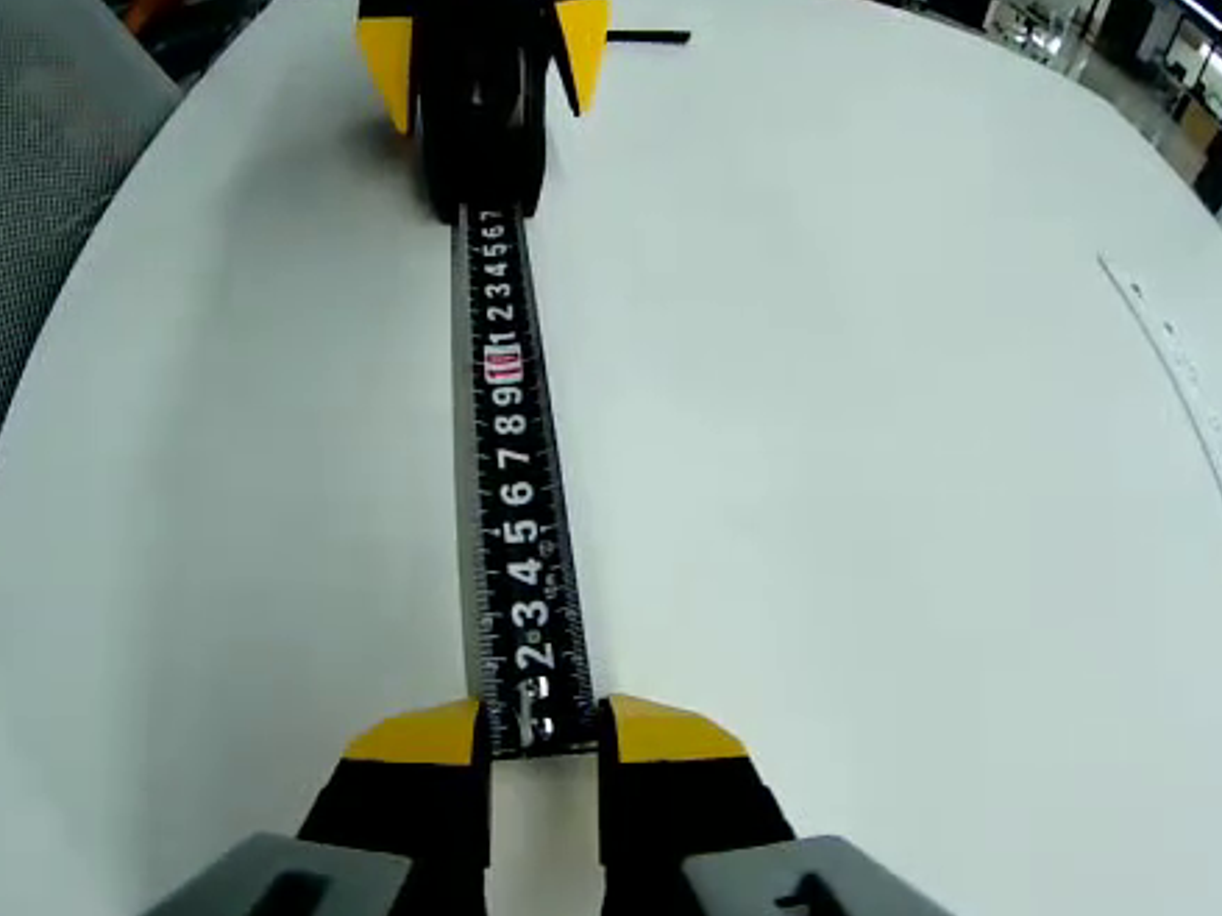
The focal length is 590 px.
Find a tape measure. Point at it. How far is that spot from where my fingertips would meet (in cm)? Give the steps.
Where the fingertips would meet: pixel (566, 695), depth ~ 12.5 cm
Tape measure: pixel (530, 664), depth ~ 12.0 cm
Forward = object depth - fingertip depth = 12.0 - 12.5 = -0.5 cm
Right of the fingertips ~ -0.8 cm
Down from the fingertips ~ -1.0 cm
Total distance = sqrt(forward**2 + right**2 + down**2) = sqrt((-0.5)**2 + (-0.8)**2 + (-1.0)**2) = 1.4 cm
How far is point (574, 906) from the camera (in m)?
0.098
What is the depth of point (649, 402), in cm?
16.8
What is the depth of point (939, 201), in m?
0.236
